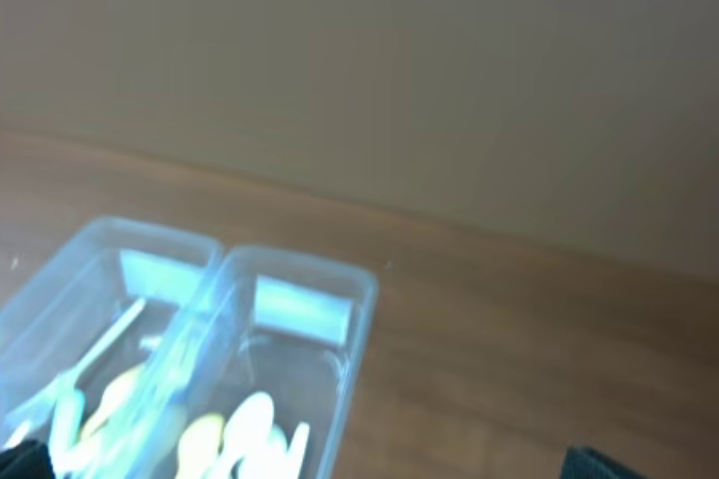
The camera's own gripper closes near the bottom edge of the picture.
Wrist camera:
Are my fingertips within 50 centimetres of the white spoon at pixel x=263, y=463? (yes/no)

Yes

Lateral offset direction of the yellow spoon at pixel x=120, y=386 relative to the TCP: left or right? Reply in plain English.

Left, that's it.

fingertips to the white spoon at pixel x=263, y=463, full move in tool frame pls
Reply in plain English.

Using the gripper's own axes, the move from the fingertips to the white spoon at pixel x=263, y=463 is 3.5 centimetres to the left, 22.6 centimetres down and 23.4 centimetres forward.

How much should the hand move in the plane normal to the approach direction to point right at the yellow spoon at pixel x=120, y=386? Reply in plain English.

Shift 16.4 centimetres to the left and 20.3 centimetres down.

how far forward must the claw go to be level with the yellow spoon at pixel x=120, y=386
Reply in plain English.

29.9 centimetres from the fingertips.

